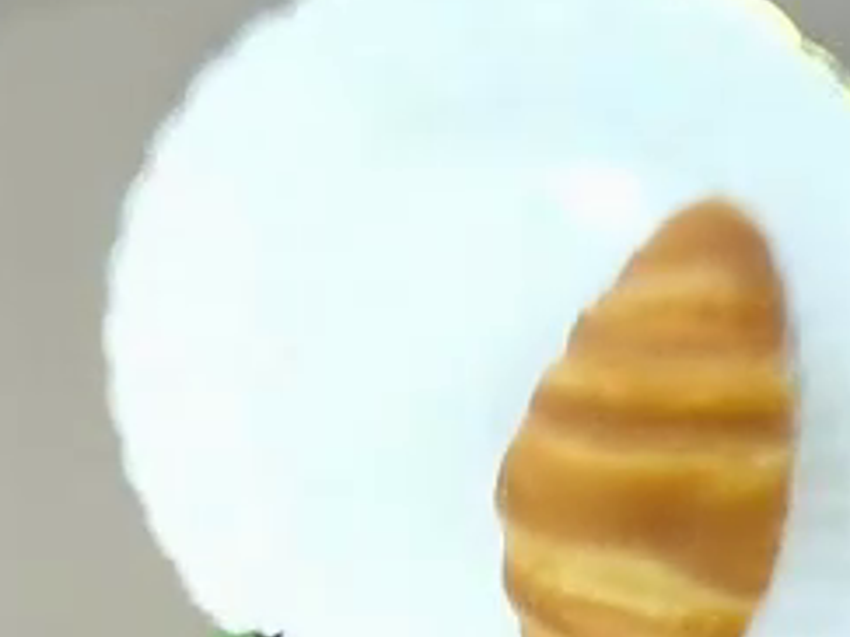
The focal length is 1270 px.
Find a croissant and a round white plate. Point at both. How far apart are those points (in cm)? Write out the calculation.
Croissant: pixel (655, 484), depth: about 27.5 cm
Round white plate: pixel (337, 246), depth: about 31.7 cm
Difference across the image: about 9.5 cm
Depth difference = 31.7 - 27.5 = 4.2 cm
Straight-line distance = sqrt(difference across the image^2 + depth difference^2) = sqrt(9.5^2 + 4.2^2) = 10.4 cm
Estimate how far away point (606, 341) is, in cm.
29.1
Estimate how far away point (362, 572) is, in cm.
33.0
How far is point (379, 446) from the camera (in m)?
0.324
